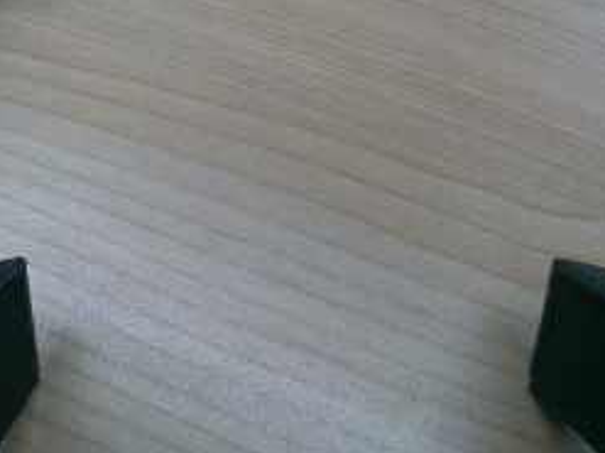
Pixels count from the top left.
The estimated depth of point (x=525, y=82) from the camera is 13.8cm.
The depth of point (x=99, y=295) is 10.0cm.
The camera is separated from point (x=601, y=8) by 15.4cm.
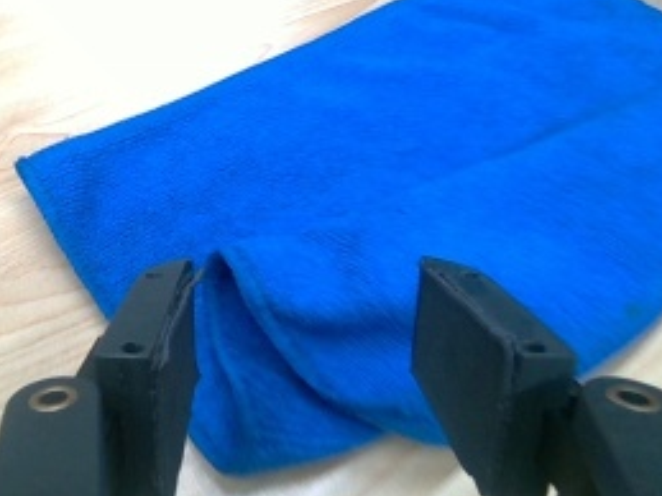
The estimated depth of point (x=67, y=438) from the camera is 5.7cm.
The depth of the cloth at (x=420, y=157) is 21.5cm.
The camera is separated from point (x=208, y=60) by 23.8cm.
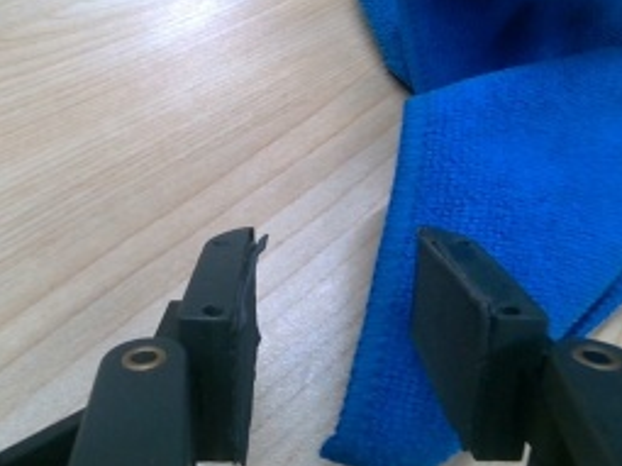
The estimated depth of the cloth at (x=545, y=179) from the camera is 13.6cm.
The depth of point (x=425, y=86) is 17.9cm.
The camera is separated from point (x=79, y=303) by 14.0cm.
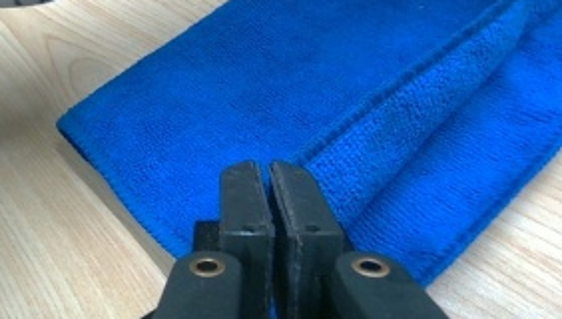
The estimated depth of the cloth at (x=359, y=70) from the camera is 18.9cm.
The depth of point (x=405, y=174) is 15.6cm.
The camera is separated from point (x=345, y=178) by 13.0cm.
